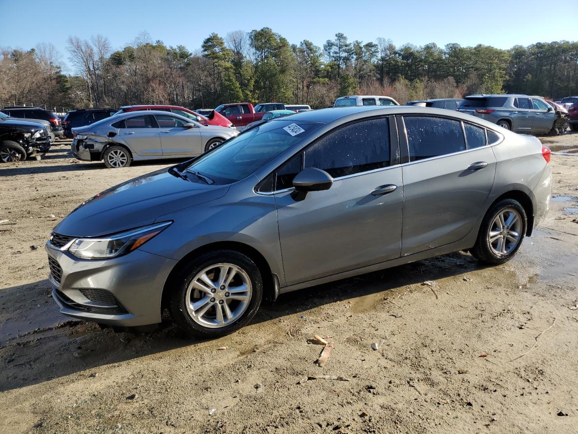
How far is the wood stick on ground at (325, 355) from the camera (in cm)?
313.1
